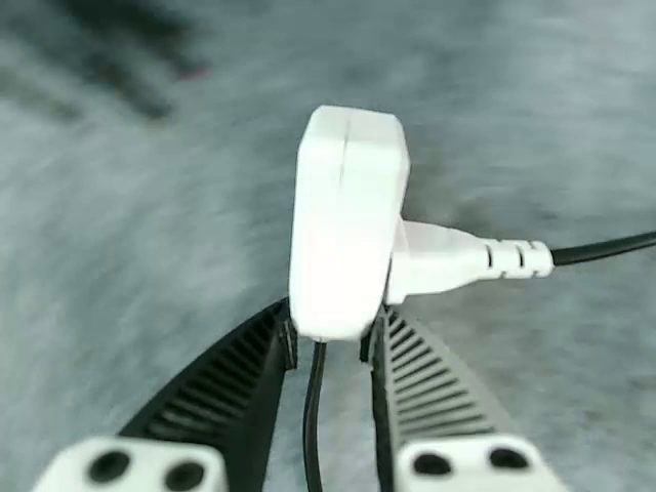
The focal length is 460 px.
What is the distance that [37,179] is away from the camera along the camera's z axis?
0.141 m

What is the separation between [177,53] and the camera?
12.3 centimetres

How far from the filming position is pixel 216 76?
0.124 m

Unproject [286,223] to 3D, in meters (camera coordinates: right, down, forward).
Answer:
(-0.012, -0.007, 0.134)

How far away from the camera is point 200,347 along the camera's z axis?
15.2 centimetres

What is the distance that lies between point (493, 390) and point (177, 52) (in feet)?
0.432

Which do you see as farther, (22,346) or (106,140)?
(22,346)

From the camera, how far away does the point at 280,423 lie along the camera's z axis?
0.157 meters

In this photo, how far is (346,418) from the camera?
152mm

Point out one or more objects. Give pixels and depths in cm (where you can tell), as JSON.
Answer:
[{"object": "cord", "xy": [605, 247]}, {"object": "socket block", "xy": [349, 219], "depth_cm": 9.4}]

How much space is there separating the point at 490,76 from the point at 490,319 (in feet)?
0.217

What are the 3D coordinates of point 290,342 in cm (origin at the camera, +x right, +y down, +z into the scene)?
(-0.9, 2.5, 11.9)

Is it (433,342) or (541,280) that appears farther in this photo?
(541,280)

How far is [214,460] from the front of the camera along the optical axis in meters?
0.073

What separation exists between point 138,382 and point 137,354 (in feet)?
0.037

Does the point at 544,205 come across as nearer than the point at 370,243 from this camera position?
No

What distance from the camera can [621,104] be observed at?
112 mm

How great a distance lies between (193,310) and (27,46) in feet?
0.289
